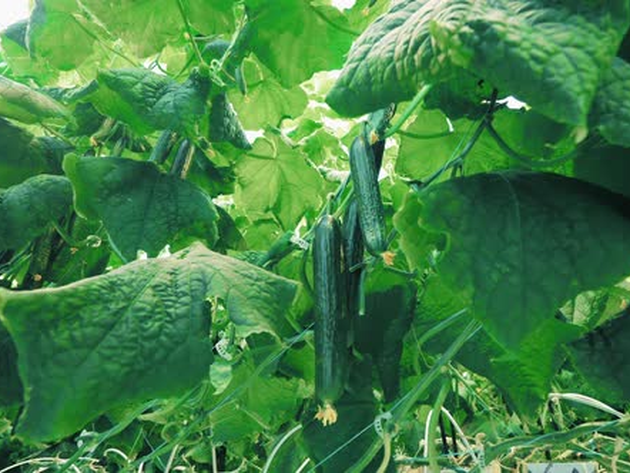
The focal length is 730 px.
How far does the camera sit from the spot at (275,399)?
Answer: 0.939 m
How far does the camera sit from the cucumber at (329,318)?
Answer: 0.665 m
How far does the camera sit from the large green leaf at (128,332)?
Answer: 0.547 m
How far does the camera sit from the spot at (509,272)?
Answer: 0.481 m
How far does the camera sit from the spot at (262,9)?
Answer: 0.778 m
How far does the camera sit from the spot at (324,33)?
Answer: 0.831 m
